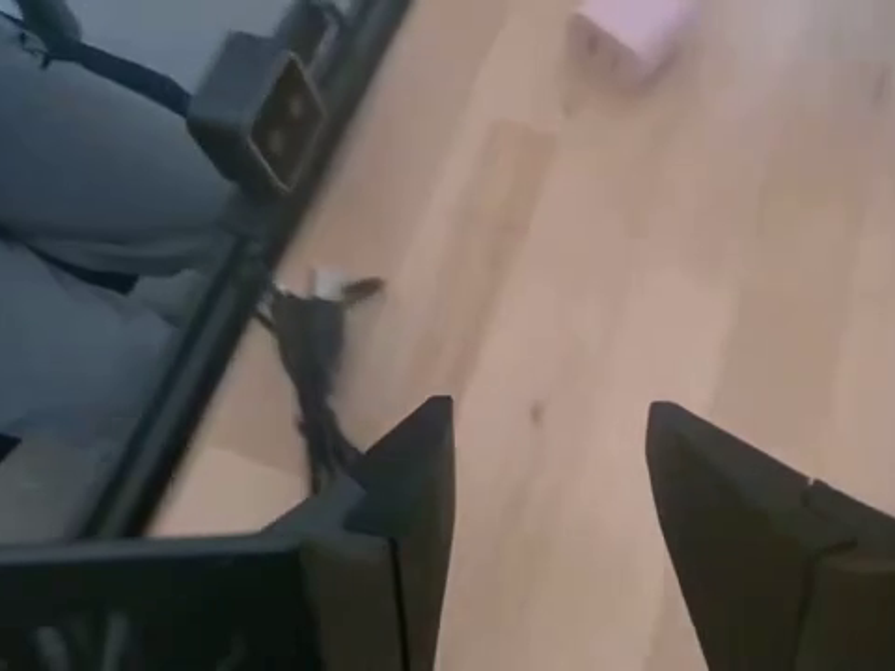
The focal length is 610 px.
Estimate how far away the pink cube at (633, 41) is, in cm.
27.6
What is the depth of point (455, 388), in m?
0.24
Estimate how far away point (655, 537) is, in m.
0.22
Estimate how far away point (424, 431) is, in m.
0.09
